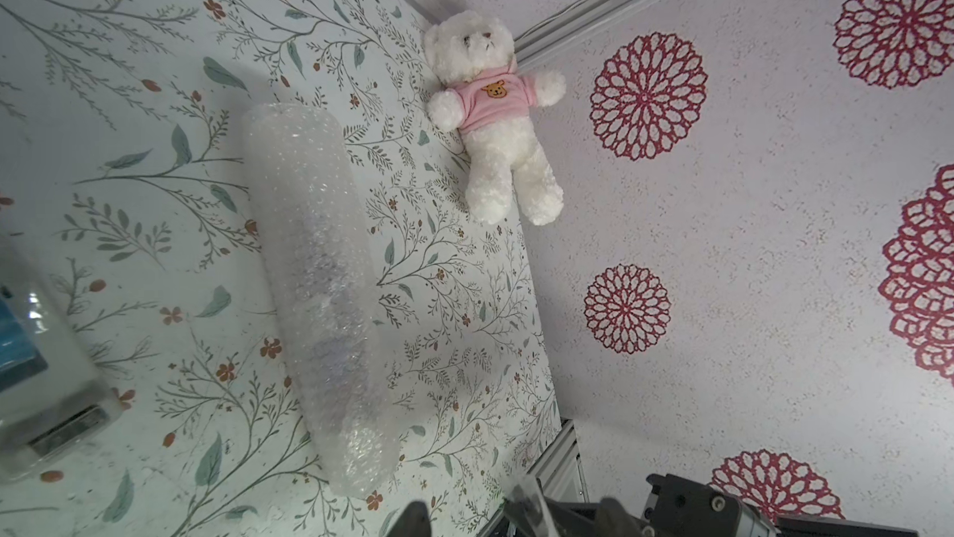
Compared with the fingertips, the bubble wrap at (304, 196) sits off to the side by 16.4 centimeters left.
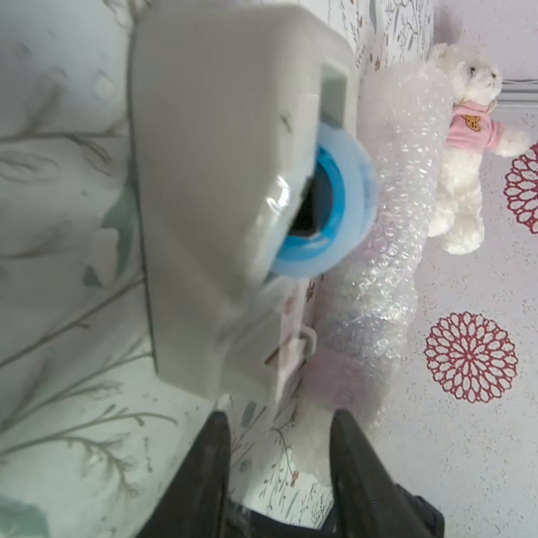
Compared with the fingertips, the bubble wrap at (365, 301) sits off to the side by 5.6 centimeters right.
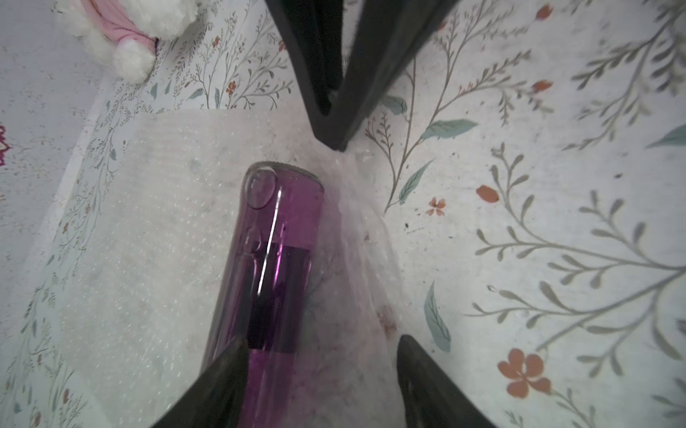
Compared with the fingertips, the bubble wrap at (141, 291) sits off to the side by 19.5 centimeters left.
